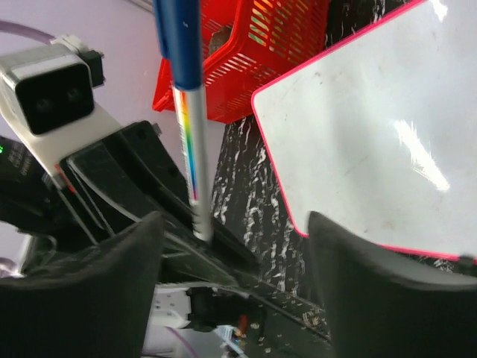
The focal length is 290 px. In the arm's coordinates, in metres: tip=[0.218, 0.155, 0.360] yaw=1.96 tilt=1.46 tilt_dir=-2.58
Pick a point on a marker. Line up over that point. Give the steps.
Marker: at (177, 16)
Spot straight below the gripper: (238, 220)
Offset right in the image ≈ 0.066 m, after correcting for the viewing angle (in raw pixels, the point is left of the landing spot)
Offset up in the image ≈ 0.026 m
Image right, in the arm's axes = (cos(yaw), sin(yaw)) = (cos(1.96), sin(1.96)) = (-0.379, 0.925)
Image up, in the arm's axes = (-sin(yaw), cos(yaw)) = (-0.925, -0.379)
Move = offset right × image right + offset up × image up = 0.066 × (-0.379, 0.925) + 0.026 × (-0.925, -0.379) = (-0.049, 0.051) m
Target = tip + move = (0.218, 0.155) + (-0.049, 0.051) = (0.169, 0.206) m
Length of the move = √((-0.049)² + 0.051²) = 0.071 m
Lined up already (within 0.02 m)? 0.071 ≥ 0.02, so no
